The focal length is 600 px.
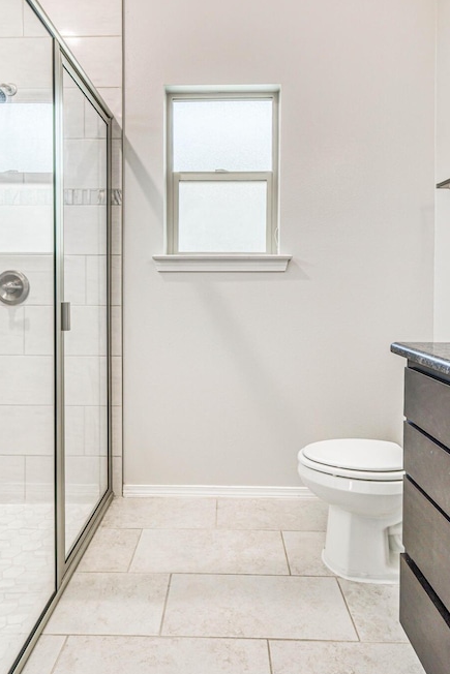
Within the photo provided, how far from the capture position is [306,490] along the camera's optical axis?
286 cm

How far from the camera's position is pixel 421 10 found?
2.69 metres

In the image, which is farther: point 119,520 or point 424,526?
point 119,520

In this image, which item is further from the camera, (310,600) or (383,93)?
(383,93)

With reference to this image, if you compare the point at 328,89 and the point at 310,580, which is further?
the point at 328,89

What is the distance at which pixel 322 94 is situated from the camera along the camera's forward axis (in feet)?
8.92

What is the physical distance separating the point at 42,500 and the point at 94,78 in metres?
1.91

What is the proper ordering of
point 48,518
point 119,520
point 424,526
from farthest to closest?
1. point 119,520
2. point 48,518
3. point 424,526

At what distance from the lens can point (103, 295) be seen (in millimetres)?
2638

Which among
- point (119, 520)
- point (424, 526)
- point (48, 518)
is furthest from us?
point (119, 520)

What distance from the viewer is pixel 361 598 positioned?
6.69 ft

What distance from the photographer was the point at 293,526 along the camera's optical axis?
2590 mm

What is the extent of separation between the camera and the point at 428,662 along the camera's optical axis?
1.46m

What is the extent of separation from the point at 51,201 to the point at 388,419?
1.83 m

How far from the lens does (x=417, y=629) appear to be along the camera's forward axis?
5.06 ft

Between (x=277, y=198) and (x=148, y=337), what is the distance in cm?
89

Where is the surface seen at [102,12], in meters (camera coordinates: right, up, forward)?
(-0.56, 1.48, 2.66)

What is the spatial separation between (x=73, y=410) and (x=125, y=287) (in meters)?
0.80

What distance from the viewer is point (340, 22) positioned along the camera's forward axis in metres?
2.70

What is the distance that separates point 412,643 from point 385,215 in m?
1.79

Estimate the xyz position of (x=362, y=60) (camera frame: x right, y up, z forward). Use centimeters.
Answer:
(62, 125, 271)

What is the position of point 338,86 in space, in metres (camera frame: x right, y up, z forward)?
(0.51, 1.14, 2.72)

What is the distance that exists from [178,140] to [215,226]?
454 mm
